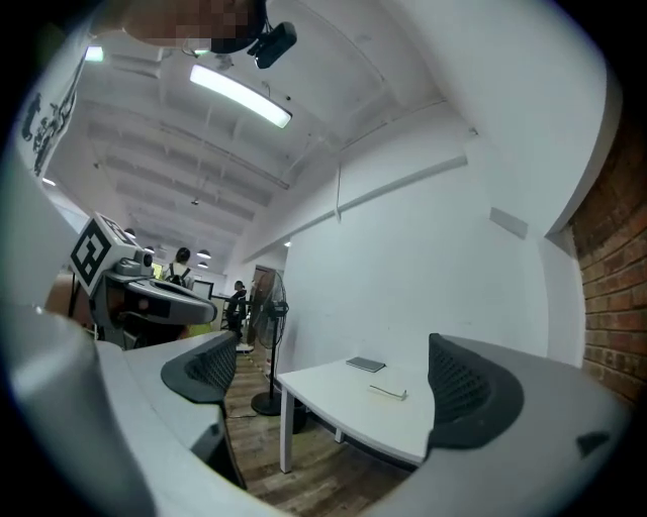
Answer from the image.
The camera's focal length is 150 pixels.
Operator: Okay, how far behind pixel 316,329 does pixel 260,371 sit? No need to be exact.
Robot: Roughly 0.7 m farther from the camera.
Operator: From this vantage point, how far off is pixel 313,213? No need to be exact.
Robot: About 2.1 m.
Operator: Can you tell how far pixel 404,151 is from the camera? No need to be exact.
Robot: 1.2 m or so.
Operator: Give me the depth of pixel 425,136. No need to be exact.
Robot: Somewhere near 1.1 m.
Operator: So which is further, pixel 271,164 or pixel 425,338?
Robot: Pixel 271,164, it's more distant.
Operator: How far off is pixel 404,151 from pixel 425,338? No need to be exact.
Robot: Somewhere around 1.6 m.
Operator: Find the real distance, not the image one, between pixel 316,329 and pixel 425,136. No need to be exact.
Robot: Close to 2.2 m.
